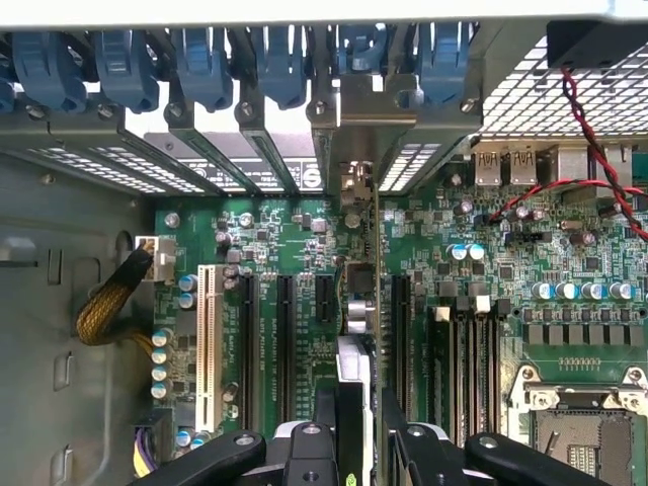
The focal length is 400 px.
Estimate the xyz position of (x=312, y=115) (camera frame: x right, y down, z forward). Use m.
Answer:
(-0.003, -0.037, 0.111)

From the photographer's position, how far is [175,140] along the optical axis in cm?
12.9

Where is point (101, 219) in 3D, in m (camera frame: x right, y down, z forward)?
(-0.105, -0.013, 0.187)

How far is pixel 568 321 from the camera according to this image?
0.212 meters

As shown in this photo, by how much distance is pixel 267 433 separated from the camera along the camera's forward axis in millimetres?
215

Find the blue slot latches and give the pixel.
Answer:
(203, 67)

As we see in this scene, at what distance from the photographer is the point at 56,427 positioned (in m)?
0.156

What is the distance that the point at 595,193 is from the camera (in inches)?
7.37

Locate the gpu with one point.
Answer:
[353,370]

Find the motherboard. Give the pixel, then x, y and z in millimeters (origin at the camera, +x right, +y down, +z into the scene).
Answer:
(305, 228), at (-10, -11, 220)

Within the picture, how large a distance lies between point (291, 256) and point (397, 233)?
0.060 m

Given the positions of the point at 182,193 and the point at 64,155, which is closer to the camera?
the point at 64,155

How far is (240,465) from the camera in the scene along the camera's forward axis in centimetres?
9.4

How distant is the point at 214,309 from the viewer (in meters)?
0.207

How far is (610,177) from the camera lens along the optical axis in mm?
107

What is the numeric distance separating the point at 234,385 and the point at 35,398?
0.093 m

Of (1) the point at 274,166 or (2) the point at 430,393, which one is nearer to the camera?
(1) the point at 274,166

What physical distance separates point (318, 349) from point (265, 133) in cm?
13.5

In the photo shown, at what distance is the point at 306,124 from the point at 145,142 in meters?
0.054

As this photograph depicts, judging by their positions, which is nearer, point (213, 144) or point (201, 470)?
point (201, 470)
